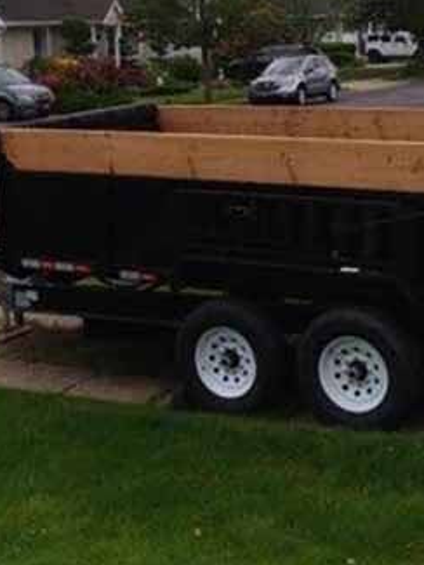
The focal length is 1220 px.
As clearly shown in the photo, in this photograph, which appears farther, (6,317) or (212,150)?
(6,317)

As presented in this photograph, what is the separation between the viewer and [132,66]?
42.6m

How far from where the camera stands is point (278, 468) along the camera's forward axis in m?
6.33

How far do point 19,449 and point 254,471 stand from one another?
1354 millimetres

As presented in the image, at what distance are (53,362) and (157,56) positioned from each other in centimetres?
4375

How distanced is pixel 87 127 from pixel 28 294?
69.1 inches

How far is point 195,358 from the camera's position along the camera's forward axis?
291 inches

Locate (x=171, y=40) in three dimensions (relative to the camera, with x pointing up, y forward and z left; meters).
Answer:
(8.04, 40.14, 1.36)

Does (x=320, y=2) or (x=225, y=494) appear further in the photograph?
(x=320, y=2)

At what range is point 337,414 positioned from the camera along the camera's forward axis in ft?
22.8

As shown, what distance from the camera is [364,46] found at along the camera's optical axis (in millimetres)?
68718

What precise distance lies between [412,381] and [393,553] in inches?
62.0

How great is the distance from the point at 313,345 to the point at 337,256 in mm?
516

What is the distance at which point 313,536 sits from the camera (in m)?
5.50

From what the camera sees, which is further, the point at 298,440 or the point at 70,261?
the point at 70,261

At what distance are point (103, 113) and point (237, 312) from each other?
2.99 meters

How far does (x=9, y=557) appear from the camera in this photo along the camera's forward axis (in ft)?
17.7

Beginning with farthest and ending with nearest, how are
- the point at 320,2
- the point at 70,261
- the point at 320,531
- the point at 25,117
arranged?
the point at 320,2
the point at 25,117
the point at 70,261
the point at 320,531

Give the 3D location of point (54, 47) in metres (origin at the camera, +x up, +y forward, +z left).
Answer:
(10.08, 51.79, 6.78)

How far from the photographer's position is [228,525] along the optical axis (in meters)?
5.66

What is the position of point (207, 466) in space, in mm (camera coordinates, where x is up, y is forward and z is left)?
(-935, 6389, 23)

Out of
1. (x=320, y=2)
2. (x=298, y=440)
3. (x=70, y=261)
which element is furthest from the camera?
(x=320, y=2)

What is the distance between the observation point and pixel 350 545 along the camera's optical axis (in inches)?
212
